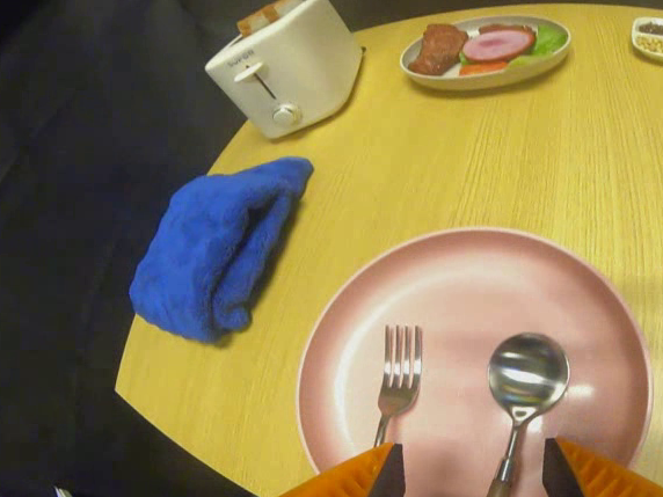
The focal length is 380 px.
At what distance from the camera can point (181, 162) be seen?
2.332ft

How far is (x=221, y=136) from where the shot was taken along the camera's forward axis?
69.6cm

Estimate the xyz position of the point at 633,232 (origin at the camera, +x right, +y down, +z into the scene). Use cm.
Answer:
(20.8, -2.1, 20.6)

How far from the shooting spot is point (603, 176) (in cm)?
23.9

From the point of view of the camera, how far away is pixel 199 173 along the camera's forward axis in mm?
738

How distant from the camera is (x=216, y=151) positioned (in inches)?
28.23

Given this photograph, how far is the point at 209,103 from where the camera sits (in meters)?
0.64

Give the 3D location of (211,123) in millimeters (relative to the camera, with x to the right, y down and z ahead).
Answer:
(-249, -270, 669)

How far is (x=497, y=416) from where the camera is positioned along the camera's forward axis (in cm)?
18.9

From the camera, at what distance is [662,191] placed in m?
0.21

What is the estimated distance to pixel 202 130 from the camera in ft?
2.21
